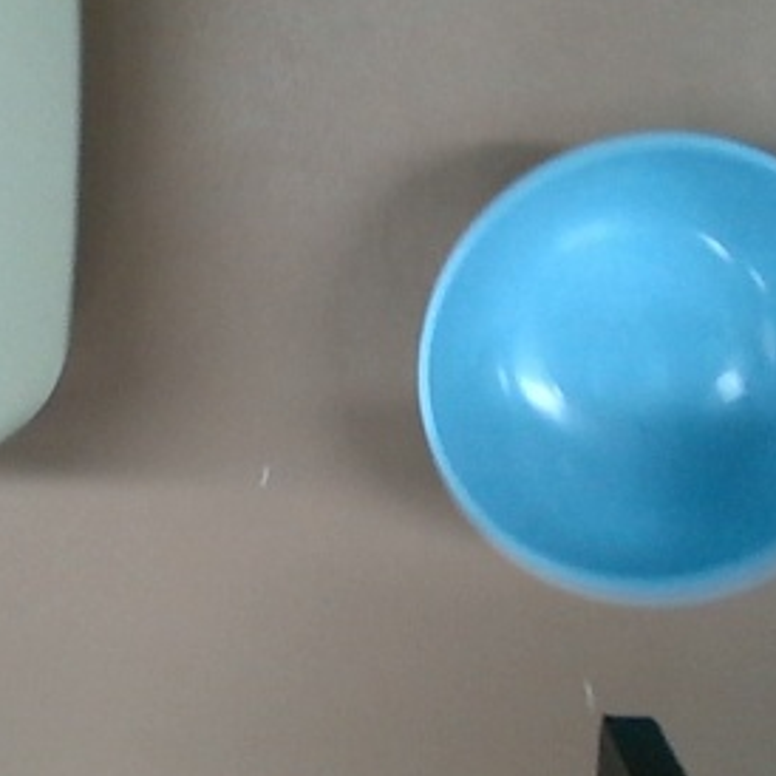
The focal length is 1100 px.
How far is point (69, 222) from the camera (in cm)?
33.8
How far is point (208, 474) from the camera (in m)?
0.381
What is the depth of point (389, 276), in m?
0.362
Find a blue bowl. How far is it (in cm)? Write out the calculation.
Pixel: (664, 355)
Opposite edges: (662, 134), (662, 601)
Apparent size = 601 - 134 = 467 px
True size ≈ 13.7 cm
Distance from the camera = focal length · true size / apparent size = 1100 · 13.7 / 467 = 32.3 cm
